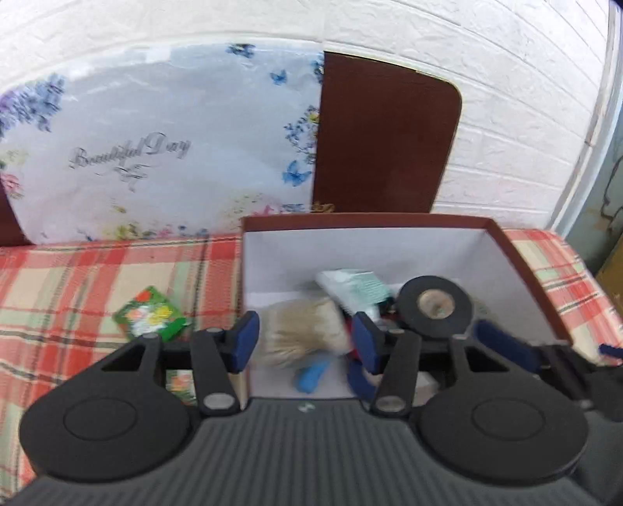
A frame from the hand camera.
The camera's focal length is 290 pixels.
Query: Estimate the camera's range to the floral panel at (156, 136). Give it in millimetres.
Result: 289 millimetres from the camera.
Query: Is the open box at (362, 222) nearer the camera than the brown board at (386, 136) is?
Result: yes
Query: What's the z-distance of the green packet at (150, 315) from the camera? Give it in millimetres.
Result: The green packet at (150, 315) sits about 253 millimetres away.
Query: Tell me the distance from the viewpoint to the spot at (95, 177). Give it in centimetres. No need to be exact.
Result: Depth: 30 centimetres.
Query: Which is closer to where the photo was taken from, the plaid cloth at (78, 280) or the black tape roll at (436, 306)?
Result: Looks like the black tape roll.
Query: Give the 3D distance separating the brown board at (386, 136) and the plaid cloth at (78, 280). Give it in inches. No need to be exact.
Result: That's roughly 17 inches.
